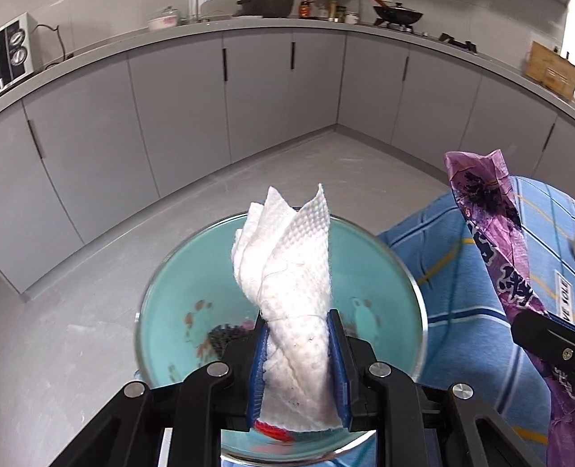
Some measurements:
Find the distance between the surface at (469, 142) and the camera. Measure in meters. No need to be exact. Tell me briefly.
Measured from the camera, the surface at (469, 142) is 1.15 m away.

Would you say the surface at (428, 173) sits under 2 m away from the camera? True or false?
True.

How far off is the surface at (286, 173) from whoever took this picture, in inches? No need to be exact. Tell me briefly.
The distance from the camera to the surface at (286, 173) is 56 in.

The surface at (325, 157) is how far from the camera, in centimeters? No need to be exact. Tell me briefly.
The z-distance from the camera to the surface at (325, 157) is 155 cm.

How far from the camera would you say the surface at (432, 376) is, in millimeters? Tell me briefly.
The surface at (432, 376) is at a depth of 163 mm.

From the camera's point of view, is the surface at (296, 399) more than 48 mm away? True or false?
True.

